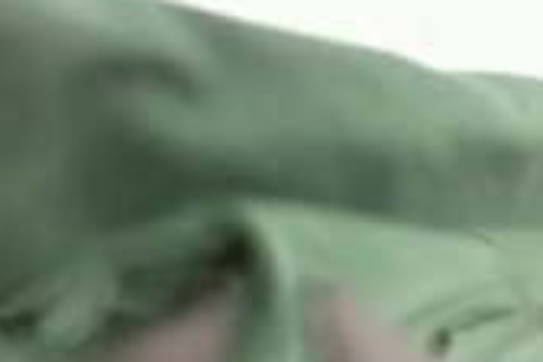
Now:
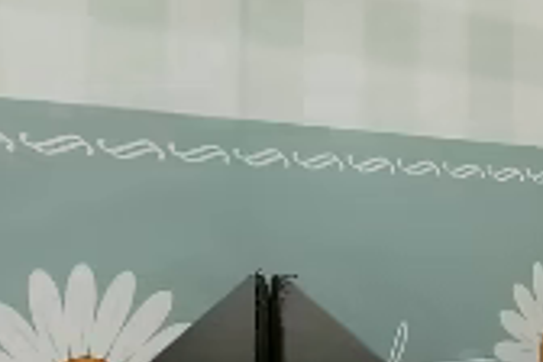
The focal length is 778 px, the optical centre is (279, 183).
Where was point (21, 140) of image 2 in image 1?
out of view
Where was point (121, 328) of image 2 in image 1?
out of view
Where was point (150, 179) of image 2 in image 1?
out of view
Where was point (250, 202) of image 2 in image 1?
out of view
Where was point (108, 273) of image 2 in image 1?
out of view
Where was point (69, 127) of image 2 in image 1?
out of view
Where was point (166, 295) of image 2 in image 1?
out of view
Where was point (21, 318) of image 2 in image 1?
out of view
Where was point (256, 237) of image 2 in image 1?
out of view
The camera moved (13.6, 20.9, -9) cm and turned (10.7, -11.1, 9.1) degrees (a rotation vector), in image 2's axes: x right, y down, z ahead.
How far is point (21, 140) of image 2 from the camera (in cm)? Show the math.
Match in image 1: out of view, so can't triangulate
Depth ~ 33.5 cm
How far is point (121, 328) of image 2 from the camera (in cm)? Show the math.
Match in image 1: out of view, so can't triangulate
Depth ~ 35.4 cm
